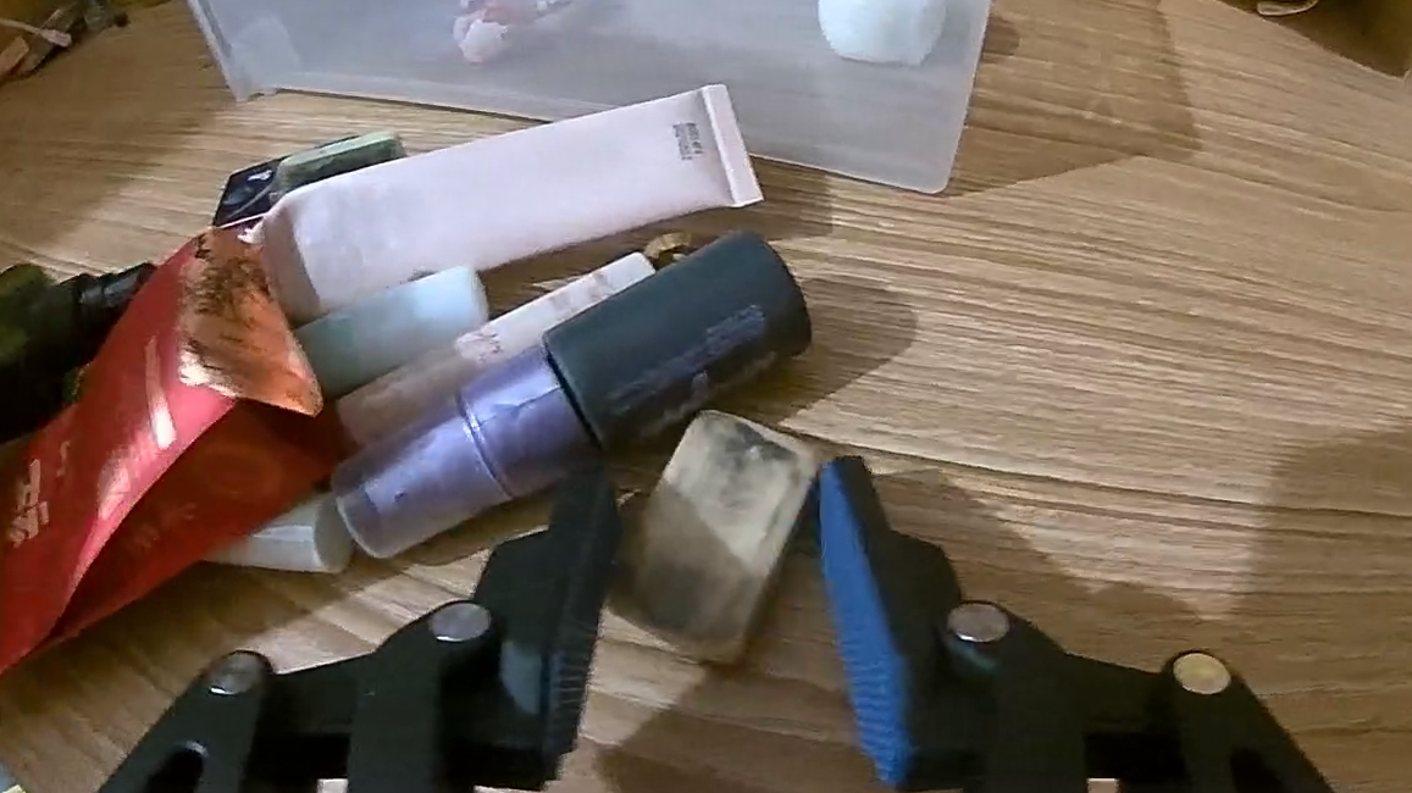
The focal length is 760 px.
### As a shutter curtain closes across the frame starting from the right, which is hidden last, the pale pink tube or the smudged grey-beige block located at (x=719, y=548)?
A. the pale pink tube
B. the smudged grey-beige block
A. the pale pink tube

### If the gripper were lined up over the pale pink tube but meant to reach the smudged grey-beige block located at (x=719, y=548), which way should it shift in the image, left or right?
A. right
B. left
A. right

### If the screen darkens row by row starting at the top, which of the dark cap located at (x=591, y=408) or the pale pink tube goes dark first?
A. the dark cap
B. the pale pink tube
B. the pale pink tube

### Suppose the wrist-camera picture is spun 180 degrees. Of the pale pink tube or the dark cap located at (x=591, y=408), which ends up closer to the image's top?
A. the pale pink tube
B. the dark cap
B. the dark cap

